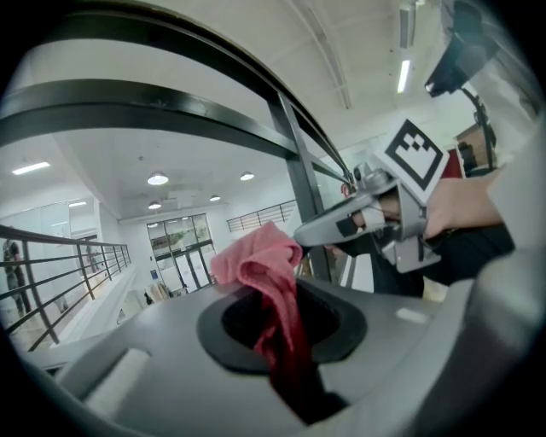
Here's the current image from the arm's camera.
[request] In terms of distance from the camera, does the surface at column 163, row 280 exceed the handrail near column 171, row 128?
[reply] yes
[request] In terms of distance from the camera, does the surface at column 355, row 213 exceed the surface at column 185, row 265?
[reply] no
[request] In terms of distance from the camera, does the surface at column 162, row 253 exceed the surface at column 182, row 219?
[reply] no
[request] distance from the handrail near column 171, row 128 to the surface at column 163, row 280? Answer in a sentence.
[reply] A string stretched from the handrail near column 171, row 128 to the surface at column 163, row 280 would measure 7.64 m.
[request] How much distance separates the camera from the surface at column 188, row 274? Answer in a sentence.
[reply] The image puts the surface at column 188, row 274 at a depth of 5.75 m.
